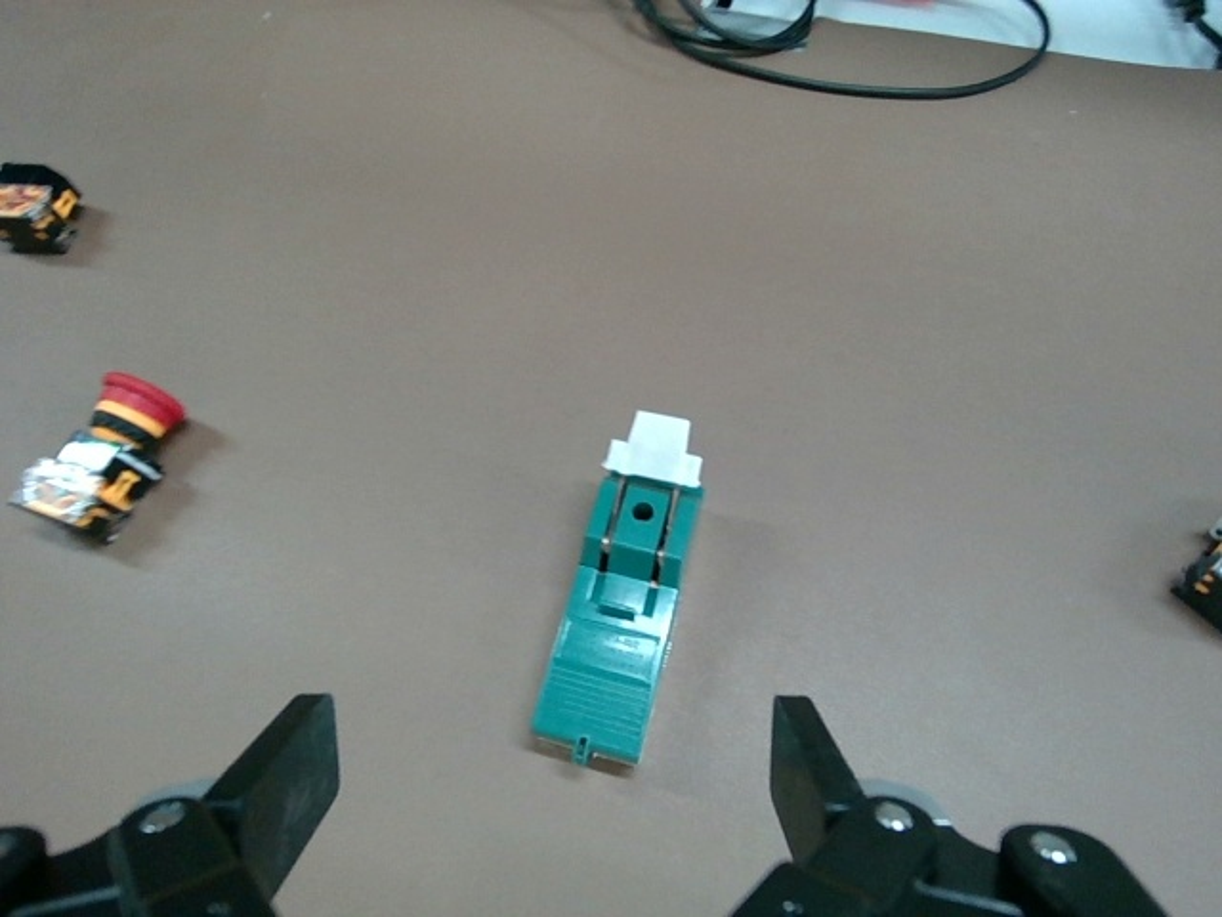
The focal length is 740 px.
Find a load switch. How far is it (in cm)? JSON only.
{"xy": [627, 597], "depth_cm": 29.7}
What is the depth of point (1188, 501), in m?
0.347
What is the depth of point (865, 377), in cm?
38.3
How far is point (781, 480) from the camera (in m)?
0.356
